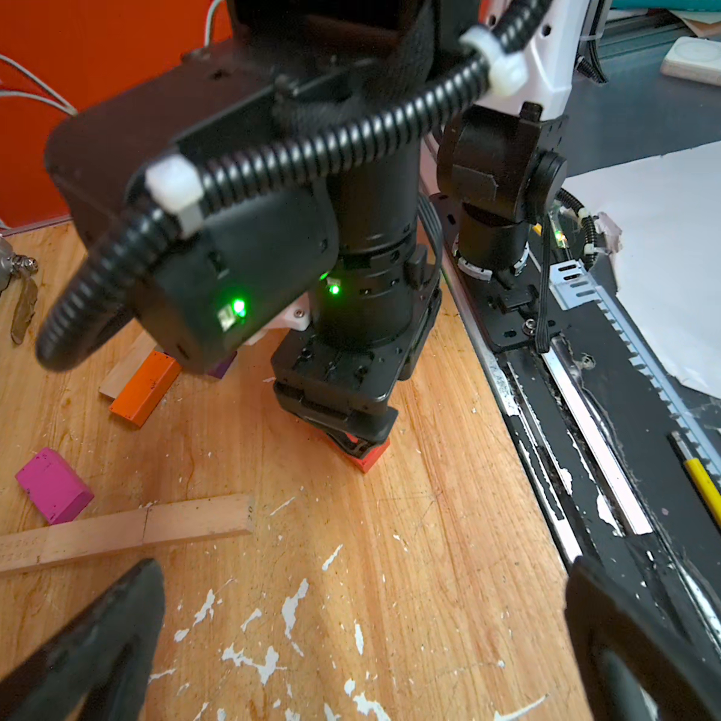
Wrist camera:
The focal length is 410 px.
left or right from the jaws to the purple block @ <50, 482> ... Left.
the purple block @ <50, 482> depth along approach from the fingertips ... 17.7 cm.
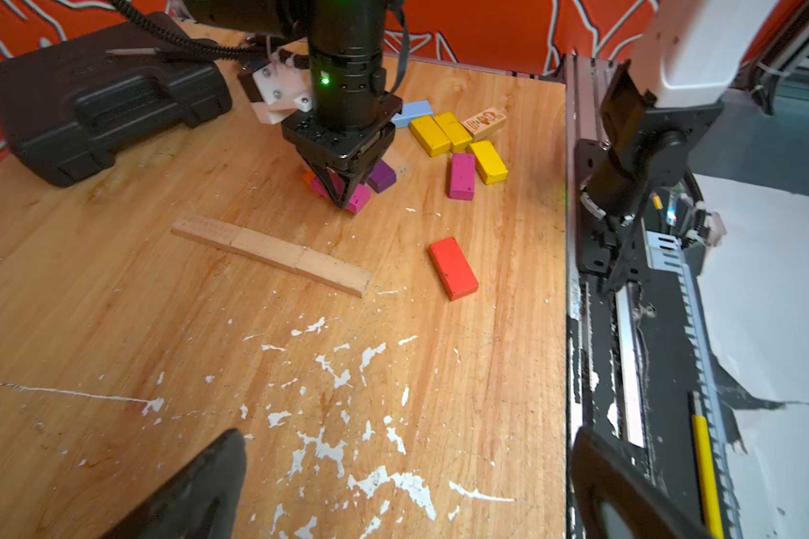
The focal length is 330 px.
left or right from the jaws to the purple block @ <462, 178> ... Right.
the red block @ <452, 267> depth along approach from the fingertips ... 23.5 cm.
